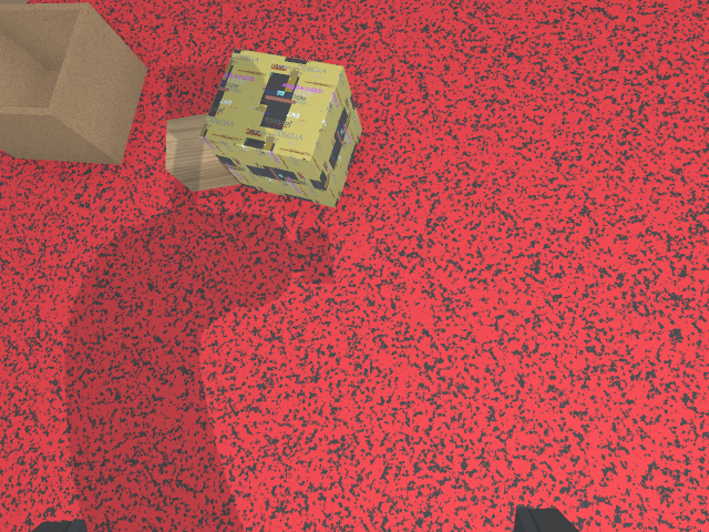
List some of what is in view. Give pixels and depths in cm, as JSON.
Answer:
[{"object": "bin", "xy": [82, 89], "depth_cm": 43.2}, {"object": "block", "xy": [194, 156], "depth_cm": 42.0}, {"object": "box", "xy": [285, 125], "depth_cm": 36.0}]

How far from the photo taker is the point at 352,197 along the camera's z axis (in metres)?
0.438

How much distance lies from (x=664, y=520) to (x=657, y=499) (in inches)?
0.53

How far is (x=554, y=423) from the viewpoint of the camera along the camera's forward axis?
1.193 ft

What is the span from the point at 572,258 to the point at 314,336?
21.8cm

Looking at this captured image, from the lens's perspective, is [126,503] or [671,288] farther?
[126,503]

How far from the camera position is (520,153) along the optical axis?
1.383ft

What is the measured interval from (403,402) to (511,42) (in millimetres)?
336

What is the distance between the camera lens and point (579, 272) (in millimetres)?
388

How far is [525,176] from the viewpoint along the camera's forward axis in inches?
16.36

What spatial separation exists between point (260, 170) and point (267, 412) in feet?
0.651

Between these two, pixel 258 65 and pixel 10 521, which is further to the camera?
pixel 10 521

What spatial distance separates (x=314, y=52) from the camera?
1.590ft

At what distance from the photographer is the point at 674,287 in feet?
1.225

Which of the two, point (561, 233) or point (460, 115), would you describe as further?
point (460, 115)

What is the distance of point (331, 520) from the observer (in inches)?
14.67

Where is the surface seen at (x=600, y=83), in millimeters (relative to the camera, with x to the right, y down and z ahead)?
(214, -158, 425)

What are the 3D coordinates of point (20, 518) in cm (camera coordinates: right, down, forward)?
(-28.2, 21.3, 41.5)
